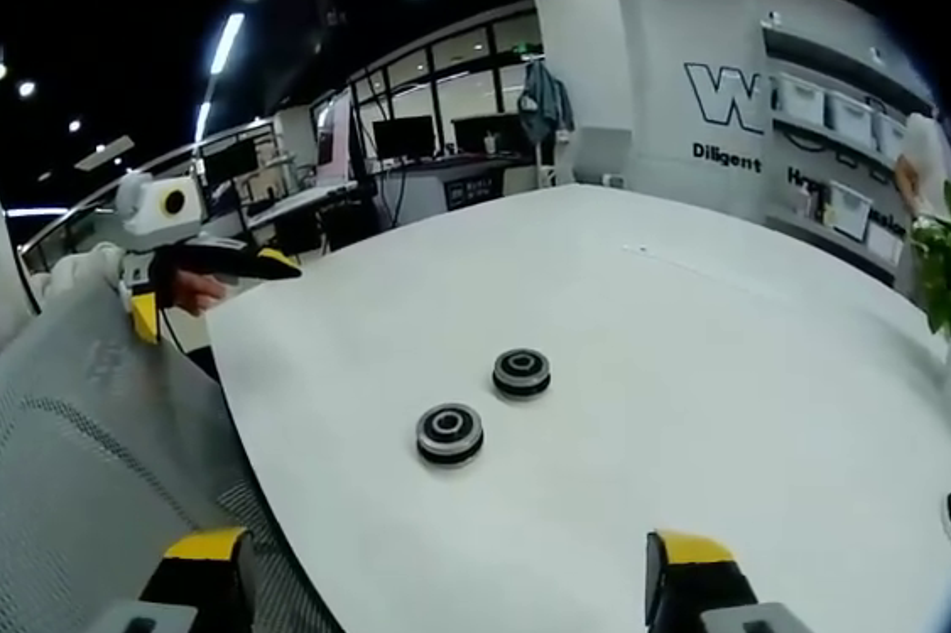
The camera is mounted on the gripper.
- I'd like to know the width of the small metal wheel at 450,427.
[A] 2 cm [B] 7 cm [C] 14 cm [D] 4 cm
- [D] 4 cm
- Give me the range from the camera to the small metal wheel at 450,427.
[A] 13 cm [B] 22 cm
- [B] 22 cm
